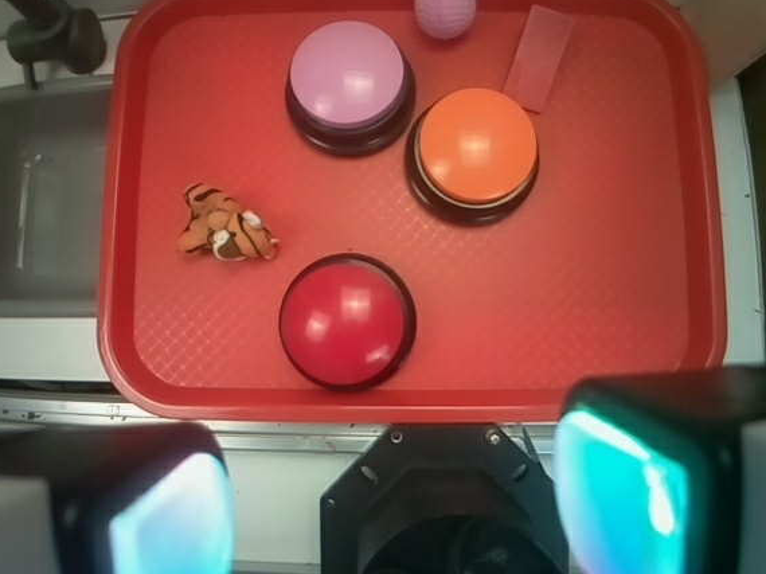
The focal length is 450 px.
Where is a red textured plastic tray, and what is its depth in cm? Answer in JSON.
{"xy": [610, 285], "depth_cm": 28.9}
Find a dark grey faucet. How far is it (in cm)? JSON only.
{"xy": [53, 31], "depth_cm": 26.9}
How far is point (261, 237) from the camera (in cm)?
26.5
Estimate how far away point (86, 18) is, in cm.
28.8
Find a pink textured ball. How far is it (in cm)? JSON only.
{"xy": [445, 6], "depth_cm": 27.3}
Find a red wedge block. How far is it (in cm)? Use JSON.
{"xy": [539, 59], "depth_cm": 28.8}
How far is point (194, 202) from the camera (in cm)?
24.7
